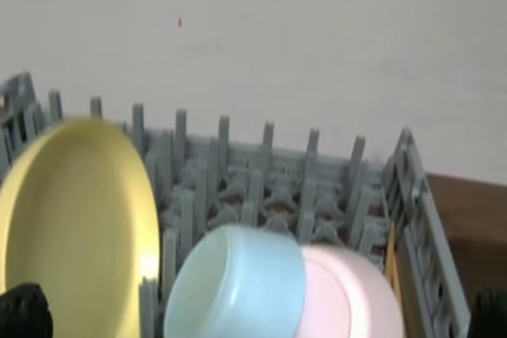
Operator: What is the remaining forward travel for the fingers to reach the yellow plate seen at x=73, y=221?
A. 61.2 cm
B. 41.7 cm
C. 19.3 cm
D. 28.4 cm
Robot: C
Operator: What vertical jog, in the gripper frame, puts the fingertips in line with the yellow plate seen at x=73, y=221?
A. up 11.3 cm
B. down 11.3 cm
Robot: B
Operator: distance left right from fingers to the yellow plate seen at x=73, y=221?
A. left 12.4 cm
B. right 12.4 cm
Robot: A
